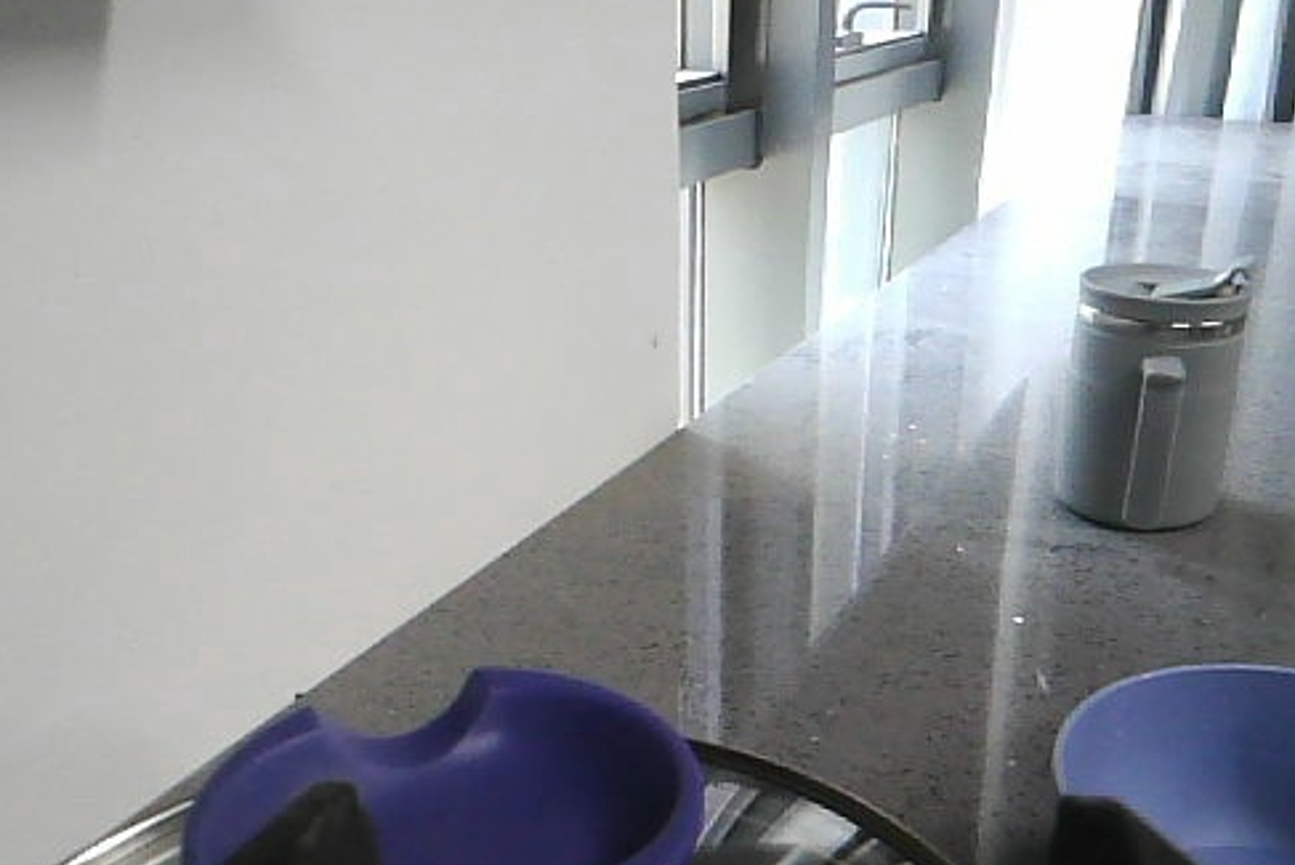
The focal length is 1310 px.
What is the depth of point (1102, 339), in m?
0.665
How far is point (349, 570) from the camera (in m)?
0.547
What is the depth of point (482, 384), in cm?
61.2
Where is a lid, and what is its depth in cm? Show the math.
Position in the image: (1147, 294)
Opposite edges: (1080, 294), (1248, 294)
Apparent size = 1248 - 1080 = 168 px
True size ~ 8.3 cm
Distance = focal length * true size / apparent size = 1310 * 8.3 / 168 = 64.7 cm
